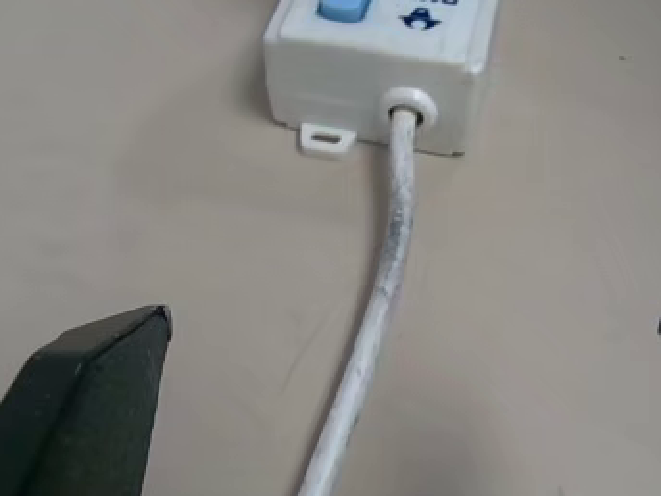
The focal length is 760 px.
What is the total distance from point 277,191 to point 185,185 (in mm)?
25

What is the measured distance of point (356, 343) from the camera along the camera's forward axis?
17.2 cm

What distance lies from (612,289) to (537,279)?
0.018 m

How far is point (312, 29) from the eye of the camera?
0.190 m

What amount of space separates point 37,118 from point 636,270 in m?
0.170

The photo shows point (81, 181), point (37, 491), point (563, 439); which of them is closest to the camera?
point (37, 491)

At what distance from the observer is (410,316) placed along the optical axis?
180 mm

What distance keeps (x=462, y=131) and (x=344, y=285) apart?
5.2cm

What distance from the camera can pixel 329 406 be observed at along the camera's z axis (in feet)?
0.548

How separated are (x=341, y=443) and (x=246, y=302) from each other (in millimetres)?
44

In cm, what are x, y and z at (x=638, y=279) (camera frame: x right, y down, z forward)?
(7.6, 0.8, 18.4)

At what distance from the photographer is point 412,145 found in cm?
19.4

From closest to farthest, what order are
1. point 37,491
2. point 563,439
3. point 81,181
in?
point 37,491, point 563,439, point 81,181

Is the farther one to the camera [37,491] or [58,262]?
[58,262]

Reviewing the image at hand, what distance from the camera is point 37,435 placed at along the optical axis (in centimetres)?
6.7

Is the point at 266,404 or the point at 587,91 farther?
the point at 587,91

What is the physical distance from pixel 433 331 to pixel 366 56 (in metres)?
0.069

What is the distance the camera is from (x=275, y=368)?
0.568 feet

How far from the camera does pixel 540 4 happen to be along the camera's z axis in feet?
0.800

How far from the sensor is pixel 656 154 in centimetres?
20.7

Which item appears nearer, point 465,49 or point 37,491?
point 37,491

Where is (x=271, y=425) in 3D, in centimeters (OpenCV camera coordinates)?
(-1.3, 3.9, 16.5)

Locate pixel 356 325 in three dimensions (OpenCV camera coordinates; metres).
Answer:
(0.006, 0.019, 0.179)
